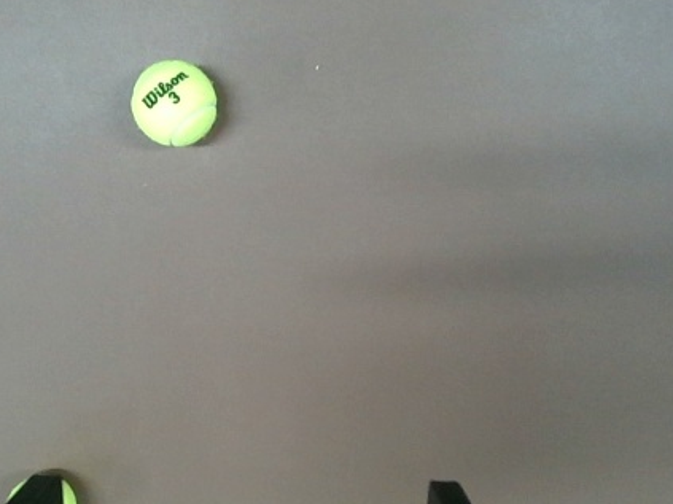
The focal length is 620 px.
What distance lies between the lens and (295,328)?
0.590 m

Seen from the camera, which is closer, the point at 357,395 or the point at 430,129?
the point at 430,129

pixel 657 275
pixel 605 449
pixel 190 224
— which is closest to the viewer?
pixel 190 224

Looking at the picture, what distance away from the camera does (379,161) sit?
1.834ft

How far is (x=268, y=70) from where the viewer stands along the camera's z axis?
534mm

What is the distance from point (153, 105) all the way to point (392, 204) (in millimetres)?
225

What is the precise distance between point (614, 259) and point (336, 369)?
0.920 ft

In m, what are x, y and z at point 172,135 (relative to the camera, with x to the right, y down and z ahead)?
(-0.132, -0.093, 0.490)

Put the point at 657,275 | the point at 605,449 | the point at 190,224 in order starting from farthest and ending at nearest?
1. the point at 605,449
2. the point at 657,275
3. the point at 190,224

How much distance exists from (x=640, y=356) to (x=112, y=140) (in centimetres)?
54.1

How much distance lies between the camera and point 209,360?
59.2 centimetres

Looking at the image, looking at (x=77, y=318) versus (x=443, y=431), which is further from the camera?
(x=443, y=431)

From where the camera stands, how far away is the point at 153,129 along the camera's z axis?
0.489 m

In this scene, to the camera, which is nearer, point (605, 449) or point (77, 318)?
point (77, 318)

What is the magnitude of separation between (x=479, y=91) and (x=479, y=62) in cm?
2.4

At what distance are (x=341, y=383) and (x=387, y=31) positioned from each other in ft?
1.074

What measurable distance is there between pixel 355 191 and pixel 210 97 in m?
0.153

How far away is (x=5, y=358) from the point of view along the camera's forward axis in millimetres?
578

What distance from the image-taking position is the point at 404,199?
56.9cm

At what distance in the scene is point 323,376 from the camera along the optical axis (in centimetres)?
60.3

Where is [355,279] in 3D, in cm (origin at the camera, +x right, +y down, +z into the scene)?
(1.7, 2.6, 58.3)

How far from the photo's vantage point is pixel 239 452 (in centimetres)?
61.7

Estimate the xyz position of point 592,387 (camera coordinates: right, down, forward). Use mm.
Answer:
(252, 135, 625)
